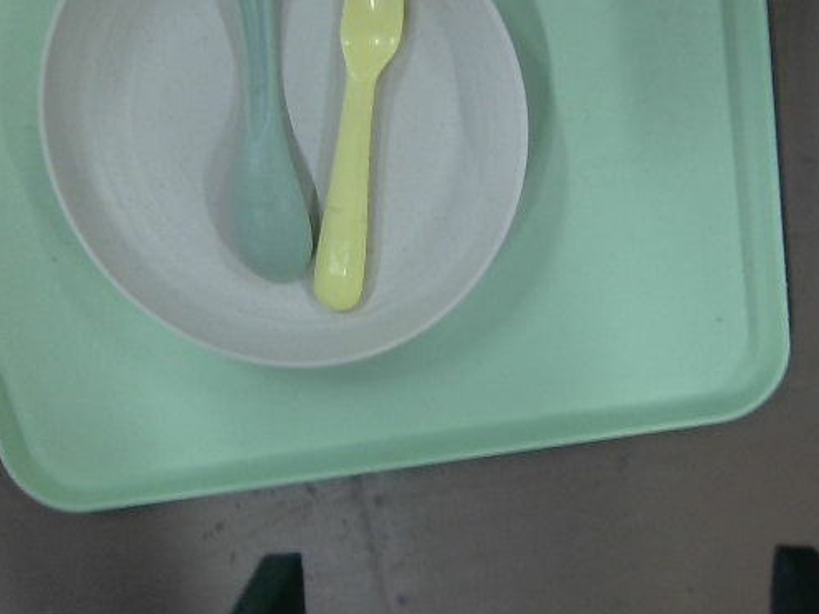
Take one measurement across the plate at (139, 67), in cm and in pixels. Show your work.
Actual span ≈ 19.4 cm
Edges: (40, 130), (526, 130)
Apparent span = 526 - 40 = 486 px
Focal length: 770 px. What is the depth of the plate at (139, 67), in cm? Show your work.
Depth = focal length × actual span / apparent span = 770 × 19.4 / 486 = 30.7 cm
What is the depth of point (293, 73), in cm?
32.2
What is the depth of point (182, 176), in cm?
33.3
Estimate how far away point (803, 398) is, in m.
0.360
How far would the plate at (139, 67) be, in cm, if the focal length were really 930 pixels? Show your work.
Depth = focal length × actual span / apparent span = 930 × 19.4 / 486 = 37.1 cm
